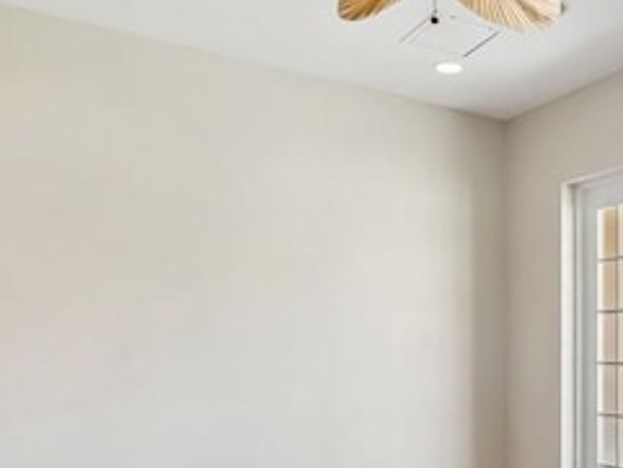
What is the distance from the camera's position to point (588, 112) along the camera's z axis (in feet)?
13.9

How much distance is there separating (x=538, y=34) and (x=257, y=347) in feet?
7.43

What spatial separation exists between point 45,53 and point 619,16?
276 centimetres

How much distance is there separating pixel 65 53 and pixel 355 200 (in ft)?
5.42

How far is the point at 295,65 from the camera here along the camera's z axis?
4.36 meters

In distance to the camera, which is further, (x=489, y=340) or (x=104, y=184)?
(x=489, y=340)

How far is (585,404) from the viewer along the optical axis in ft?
13.7

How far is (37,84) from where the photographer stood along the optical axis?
154 inches

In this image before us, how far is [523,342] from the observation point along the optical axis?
183 inches

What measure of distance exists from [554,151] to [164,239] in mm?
2433

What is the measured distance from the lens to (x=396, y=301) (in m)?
4.54

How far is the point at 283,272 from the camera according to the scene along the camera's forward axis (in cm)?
426

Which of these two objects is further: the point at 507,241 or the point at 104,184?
the point at 507,241

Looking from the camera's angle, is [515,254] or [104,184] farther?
[515,254]

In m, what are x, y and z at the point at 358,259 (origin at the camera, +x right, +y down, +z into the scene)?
(0.31, 0.17, 4.47)

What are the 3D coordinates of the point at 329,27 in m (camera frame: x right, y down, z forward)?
(0.13, -1.00, 3.80)

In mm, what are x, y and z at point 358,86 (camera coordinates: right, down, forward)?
(329, -881, 4610)

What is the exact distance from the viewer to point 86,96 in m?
3.99

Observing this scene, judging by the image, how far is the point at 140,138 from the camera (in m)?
4.06

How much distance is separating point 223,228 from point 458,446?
81.1 inches

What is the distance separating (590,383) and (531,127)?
178cm
